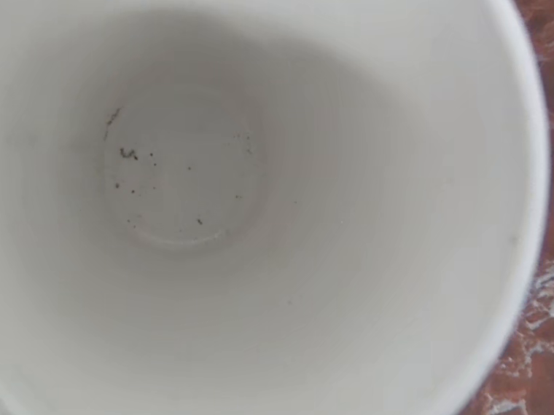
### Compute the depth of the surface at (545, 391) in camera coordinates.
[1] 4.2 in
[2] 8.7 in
2

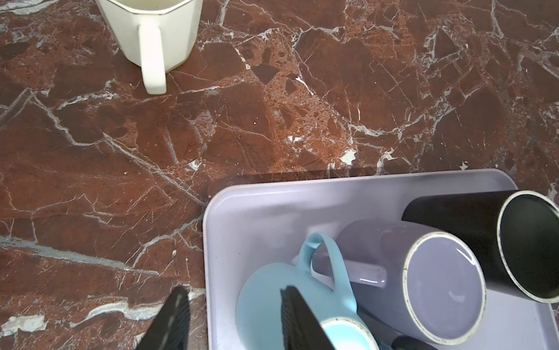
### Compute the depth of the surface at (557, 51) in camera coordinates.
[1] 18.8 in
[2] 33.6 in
1

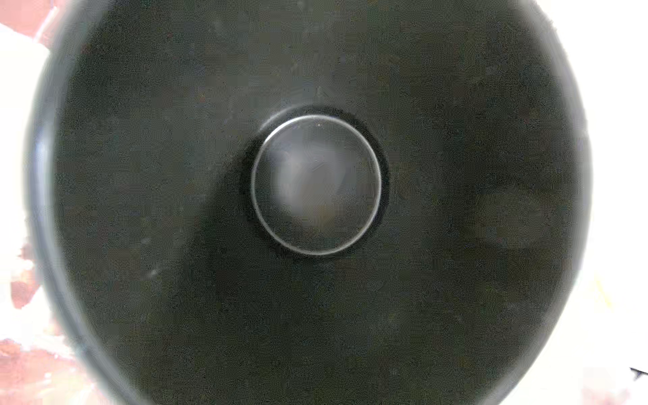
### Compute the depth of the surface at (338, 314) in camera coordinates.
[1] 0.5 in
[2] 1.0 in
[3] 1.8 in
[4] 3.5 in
4

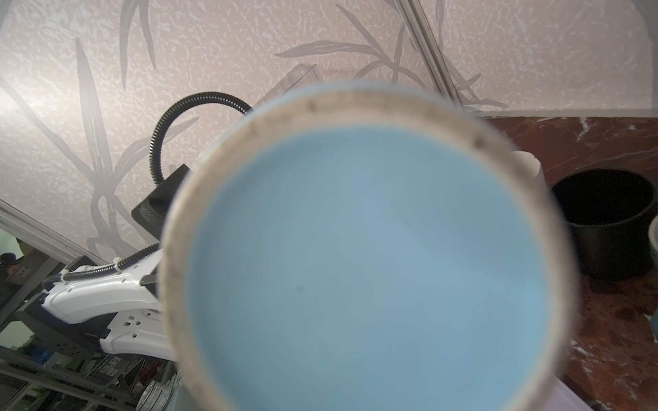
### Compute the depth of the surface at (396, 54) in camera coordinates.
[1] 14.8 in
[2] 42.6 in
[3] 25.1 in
3

